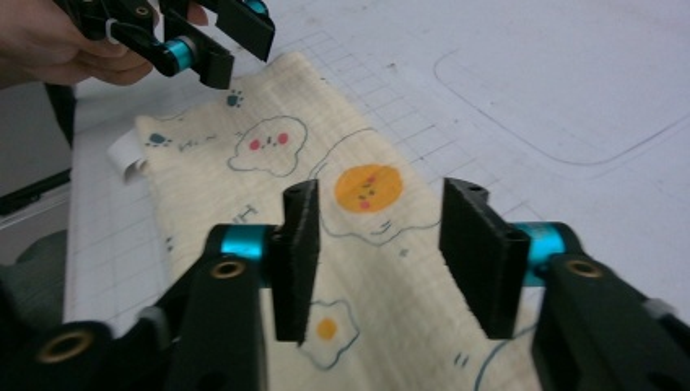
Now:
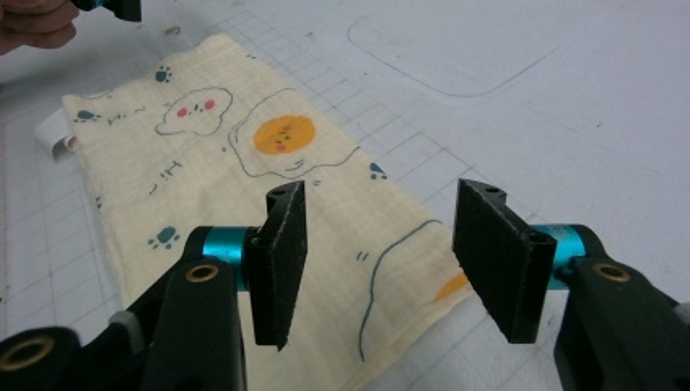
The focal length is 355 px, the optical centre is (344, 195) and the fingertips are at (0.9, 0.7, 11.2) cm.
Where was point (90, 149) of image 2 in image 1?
[161, 178]
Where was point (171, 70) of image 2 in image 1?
[243, 94]
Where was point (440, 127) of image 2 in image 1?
[548, 200]
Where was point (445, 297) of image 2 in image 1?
out of view
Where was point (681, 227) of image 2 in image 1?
out of view
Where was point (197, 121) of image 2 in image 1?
[271, 157]
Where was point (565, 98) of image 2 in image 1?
out of view
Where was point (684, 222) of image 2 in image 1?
out of view
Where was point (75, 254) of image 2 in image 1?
[141, 297]
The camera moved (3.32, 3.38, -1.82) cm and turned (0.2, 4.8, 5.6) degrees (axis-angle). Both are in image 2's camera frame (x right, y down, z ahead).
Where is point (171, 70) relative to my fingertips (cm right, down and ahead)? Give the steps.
Same point in image 1: (243, 94)
Lens distortion: small
With the camera's turn undone = (243, 94) rotated by (-0.2, -4.8, -5.6) degrees = (200, 105)
Disparity in y = 105 - 70 = 35 px
Pixels from centre = 105 - 195 = -90 px
Depth = (focal length * move down - pixels from centre * move ahead) / disparity = (355 * 3.38 - (-90) * (-1.82)) / 35 = (1199.9 - 163.8) / 35 = 1036.1 / 35 = 29.6 cm
Right of the camera = (x - centre x) * depth / focal length = (171 - 344) * 29.6 / 355 = -14.4 cm
Down from the camera = (y - centre y) * depth / focal length = (70 - 195) * 29.6 / 355 = -10.4 cm
From the fingertips = (right, down, depth) - fingertips = (-14.4, -10.4, 29.6) - (0.9, 0.7, 11.2) = (-15.3, -11.1, 18.4) cm
Between the fingers? no
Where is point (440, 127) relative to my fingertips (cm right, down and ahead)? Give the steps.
Same point in image 1: (548, 200)
Lens distortion: small
With the camera's turn undone = (548, 200) rotated by (-0.2, -4.8, -5.6) degrees = (510, 183)
Disparity in x = 510 - 440 = 70 px
Pixels from centre = 510 - 344 = 166 px
Depth = (focal length * move right - pixels from centre * move ahead) / disparity = (355 * 3.32 - 166 * (-1.82)) / 70 = (1178.6 - (-302.12)) / 70 = 1480.72 / 70 = 21.2 cm
Right of the camera = (x - centre x) * depth / focal length = (440 - 344) * 21.2 / 355 = 5.7 cm
Down from the camera = (y - centre y) * depth / focal length = (127 - 195) * 21.2 / 355 = -4.1 cm
From the fingertips = (right, down, depth) - fingertips = (5.7, -4.1, 21.2) - (0.9, 0.7, 11.2) = (4.8, -4.8, 10.0) cm
Between the fingers? no
